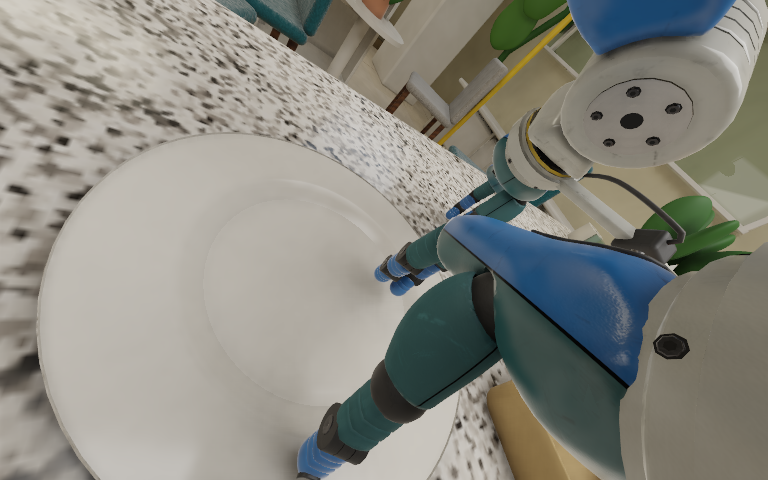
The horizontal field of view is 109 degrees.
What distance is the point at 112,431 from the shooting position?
94 mm

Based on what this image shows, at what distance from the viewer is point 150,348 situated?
0.113 m

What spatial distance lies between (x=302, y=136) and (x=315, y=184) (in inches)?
3.29

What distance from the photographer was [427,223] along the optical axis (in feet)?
1.208

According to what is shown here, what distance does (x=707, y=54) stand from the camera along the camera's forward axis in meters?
0.111

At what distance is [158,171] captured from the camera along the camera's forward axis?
0.153 m

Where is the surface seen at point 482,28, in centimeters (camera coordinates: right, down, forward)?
(126.9, -272.4, 357.1)

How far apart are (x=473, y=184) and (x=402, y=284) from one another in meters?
0.472

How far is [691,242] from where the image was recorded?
0.649 metres

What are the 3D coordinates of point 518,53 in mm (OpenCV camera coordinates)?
(1521, -2109, 3135)

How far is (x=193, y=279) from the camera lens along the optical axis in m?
0.143

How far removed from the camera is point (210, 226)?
0.538 ft

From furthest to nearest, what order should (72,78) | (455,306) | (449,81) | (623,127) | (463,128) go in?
(449,81) → (463,128) → (72,78) → (623,127) → (455,306)

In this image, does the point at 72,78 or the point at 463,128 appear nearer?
the point at 72,78

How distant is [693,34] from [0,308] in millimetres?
289

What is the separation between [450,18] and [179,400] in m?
3.608

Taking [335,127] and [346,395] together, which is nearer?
[346,395]

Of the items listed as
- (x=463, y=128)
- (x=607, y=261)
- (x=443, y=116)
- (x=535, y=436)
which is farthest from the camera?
(x=463, y=128)

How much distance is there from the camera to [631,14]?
0.117 meters

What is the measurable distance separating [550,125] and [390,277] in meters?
0.144

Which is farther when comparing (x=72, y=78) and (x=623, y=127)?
(x=72, y=78)

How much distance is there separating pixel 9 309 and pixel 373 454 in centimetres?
16.8

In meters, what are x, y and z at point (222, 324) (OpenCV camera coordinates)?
(-0.084, 0.044, 0.144)
